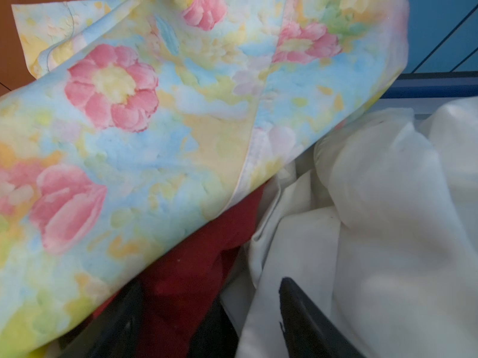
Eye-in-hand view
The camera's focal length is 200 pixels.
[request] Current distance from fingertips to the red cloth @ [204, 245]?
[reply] The fingertips are 2.1 cm from the red cloth @ [204, 245].
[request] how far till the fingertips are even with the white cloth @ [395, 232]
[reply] 0.6 cm from the fingertips.
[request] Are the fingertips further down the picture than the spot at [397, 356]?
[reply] No.
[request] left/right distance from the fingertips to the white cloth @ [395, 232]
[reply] 8.3 cm right.
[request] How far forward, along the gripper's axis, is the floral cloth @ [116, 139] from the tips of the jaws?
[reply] I'd say 3.2 cm.
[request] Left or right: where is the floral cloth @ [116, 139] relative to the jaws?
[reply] Left, no doubt.
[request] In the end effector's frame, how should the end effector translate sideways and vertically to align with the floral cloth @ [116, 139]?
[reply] To center the floral cloth @ [116, 139] on the tool axis, the gripper moves 4.4 cm left and 5.7 cm up.
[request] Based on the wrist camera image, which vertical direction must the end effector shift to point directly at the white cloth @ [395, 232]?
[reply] Needs to go up.
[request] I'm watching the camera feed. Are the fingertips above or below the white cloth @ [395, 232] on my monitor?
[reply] In the shot, the fingertips are below the white cloth @ [395, 232].
